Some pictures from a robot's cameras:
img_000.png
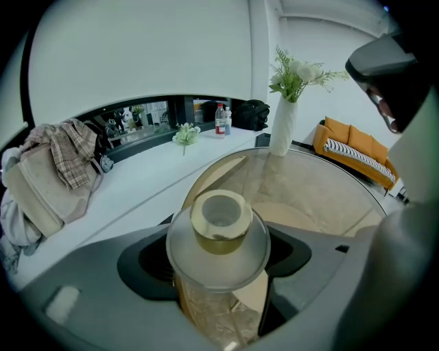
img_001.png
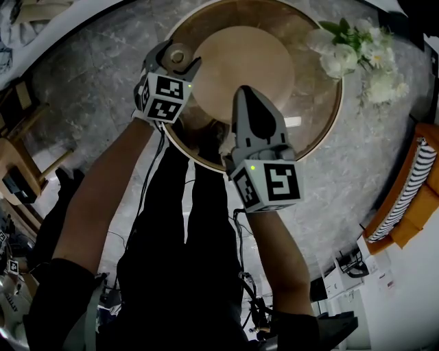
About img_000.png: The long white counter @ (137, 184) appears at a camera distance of 13.1 inches.
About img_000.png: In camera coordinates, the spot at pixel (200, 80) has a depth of 21.4 inches.
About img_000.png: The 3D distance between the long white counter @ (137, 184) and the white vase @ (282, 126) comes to 21.4 inches.
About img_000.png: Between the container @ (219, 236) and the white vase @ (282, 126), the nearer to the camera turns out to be the container.
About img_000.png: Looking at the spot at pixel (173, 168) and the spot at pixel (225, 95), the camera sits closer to the spot at pixel (173, 168).
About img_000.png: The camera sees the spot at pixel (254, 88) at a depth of 40.6 inches.
